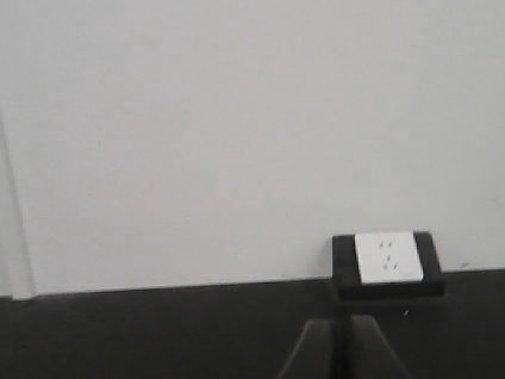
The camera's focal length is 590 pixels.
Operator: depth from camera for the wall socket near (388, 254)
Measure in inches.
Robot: about 33 inches
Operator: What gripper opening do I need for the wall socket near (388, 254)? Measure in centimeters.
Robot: about 9 centimeters
